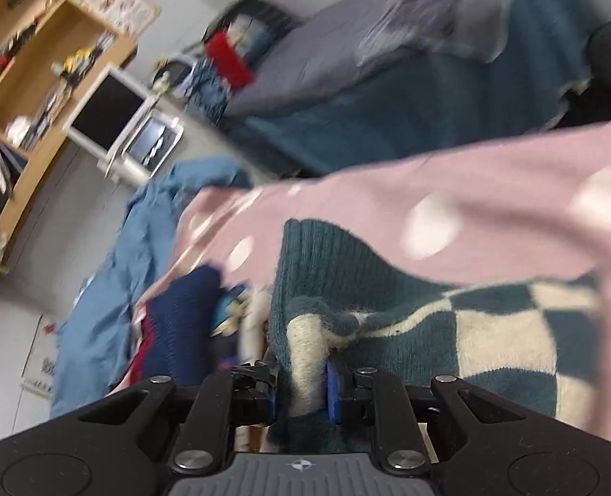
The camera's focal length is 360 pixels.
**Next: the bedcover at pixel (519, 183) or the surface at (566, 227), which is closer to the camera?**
surface at (566, 227)

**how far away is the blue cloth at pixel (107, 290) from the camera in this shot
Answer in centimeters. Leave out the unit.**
85.3

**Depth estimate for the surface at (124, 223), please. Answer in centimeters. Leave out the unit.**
100.9

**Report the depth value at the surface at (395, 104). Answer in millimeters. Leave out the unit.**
846

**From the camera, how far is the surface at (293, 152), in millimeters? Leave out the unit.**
1584

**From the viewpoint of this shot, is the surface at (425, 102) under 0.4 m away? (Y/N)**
N.

